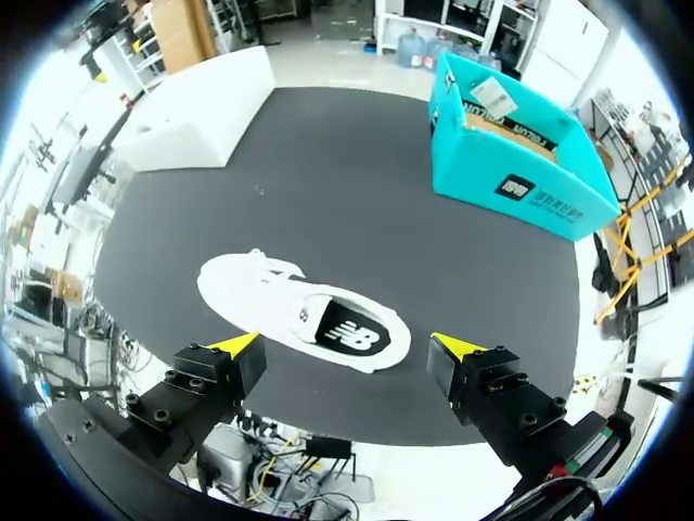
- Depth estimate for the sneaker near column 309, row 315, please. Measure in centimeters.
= 20.8
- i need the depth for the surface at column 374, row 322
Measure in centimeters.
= 26.7
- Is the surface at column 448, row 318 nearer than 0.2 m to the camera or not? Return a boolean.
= false
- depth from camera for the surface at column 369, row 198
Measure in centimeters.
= 36.4
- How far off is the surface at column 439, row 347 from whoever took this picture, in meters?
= 0.095
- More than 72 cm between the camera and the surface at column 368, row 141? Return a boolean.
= false
